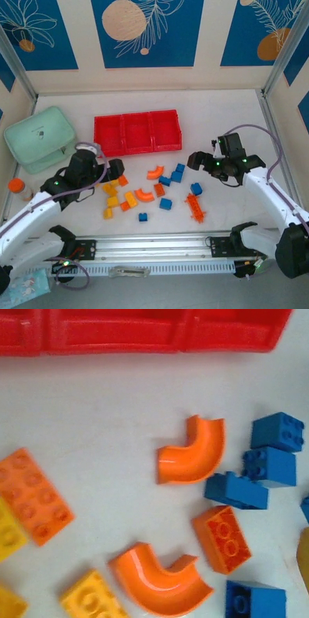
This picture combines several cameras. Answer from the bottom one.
The end effector points straight at the curved orange brick at x=155, y=595 after shifting 1.0 centimetres to the right and 13.9 centimetres down.
Along the tool axis, the curved orange brick at x=155, y=595 sits beyond the tool tip by 8.4 centimetres.
